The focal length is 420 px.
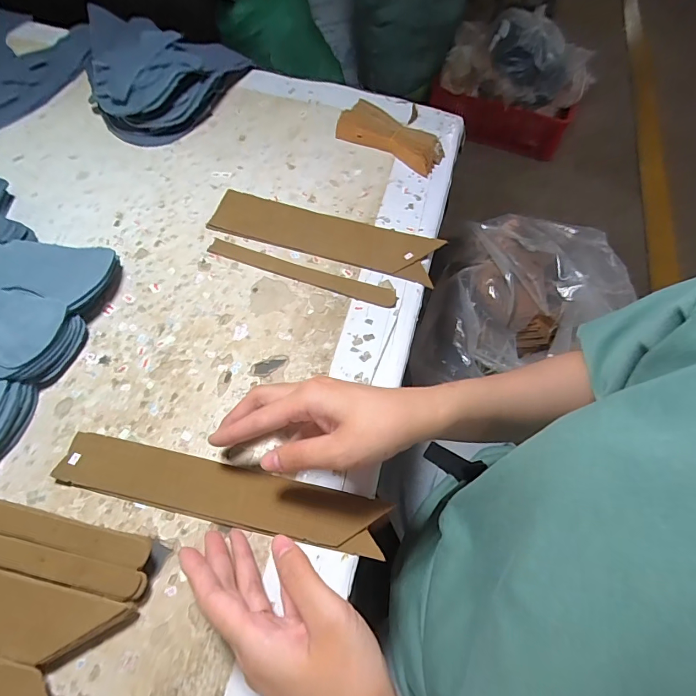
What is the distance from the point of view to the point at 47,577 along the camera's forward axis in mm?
263

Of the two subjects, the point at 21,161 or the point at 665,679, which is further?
the point at 21,161

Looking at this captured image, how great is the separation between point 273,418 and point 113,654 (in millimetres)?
176

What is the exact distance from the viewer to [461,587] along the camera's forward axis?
0.912 feet

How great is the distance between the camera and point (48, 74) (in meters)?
0.546

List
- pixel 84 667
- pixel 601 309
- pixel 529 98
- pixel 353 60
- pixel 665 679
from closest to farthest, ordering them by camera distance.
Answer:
pixel 665 679
pixel 84 667
pixel 601 309
pixel 529 98
pixel 353 60

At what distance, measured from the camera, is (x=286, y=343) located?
37.4 centimetres

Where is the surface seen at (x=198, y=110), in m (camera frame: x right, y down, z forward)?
(-0.179, -0.284, 0.499)

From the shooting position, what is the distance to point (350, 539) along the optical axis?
0.970 feet

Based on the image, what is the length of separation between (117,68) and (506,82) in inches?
60.50

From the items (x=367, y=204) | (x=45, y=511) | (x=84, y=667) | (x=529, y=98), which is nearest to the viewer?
(x=84, y=667)

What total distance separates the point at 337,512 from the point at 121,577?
0.144m

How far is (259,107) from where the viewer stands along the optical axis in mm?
532

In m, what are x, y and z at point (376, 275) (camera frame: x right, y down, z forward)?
(0.028, -0.072, 0.416)

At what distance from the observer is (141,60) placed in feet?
1.543

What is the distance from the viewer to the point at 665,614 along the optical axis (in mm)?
149

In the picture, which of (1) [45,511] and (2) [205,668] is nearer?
(2) [205,668]

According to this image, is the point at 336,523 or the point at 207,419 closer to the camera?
the point at 336,523

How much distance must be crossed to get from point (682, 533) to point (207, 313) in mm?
357

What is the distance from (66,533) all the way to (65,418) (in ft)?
0.312

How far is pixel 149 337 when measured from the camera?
370 mm

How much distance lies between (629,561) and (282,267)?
0.344 metres

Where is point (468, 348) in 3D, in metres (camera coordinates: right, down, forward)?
(0.178, 0.000, 0.618)
